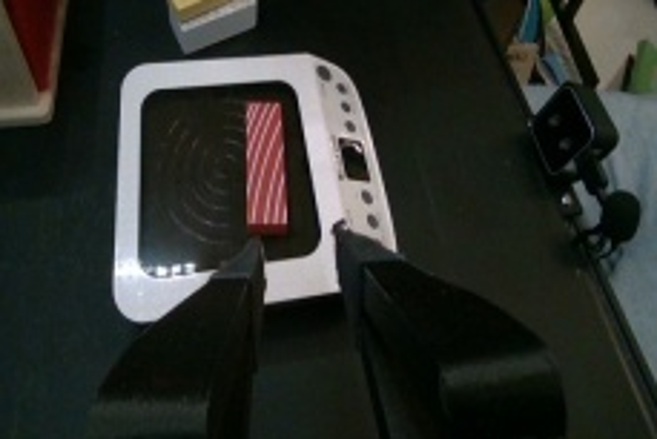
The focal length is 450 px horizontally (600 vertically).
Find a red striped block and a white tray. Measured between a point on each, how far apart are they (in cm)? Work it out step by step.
Red striped block: at (271, 159), depth ~ 29.6 cm
White tray: at (150, 245), depth ~ 27.0 cm
Gap across the image ~ 8.1 cm
Depth gap = 29.6 - 27.0 = 2.6 cm
Straight-line distance = sqrt(gap across the image**2 + depth gap**2) = sqrt(8.1**2 + 2.6**2) = 8.5 cm
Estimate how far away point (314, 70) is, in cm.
34.0
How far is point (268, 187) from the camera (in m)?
0.29
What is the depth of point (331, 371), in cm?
27.2
